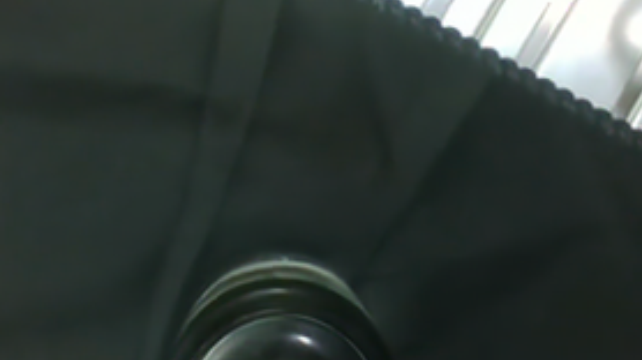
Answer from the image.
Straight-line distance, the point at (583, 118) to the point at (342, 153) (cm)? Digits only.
8.9
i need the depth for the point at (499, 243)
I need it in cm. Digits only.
38.3
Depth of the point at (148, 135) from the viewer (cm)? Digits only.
37.3
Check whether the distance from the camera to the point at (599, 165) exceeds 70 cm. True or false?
False.
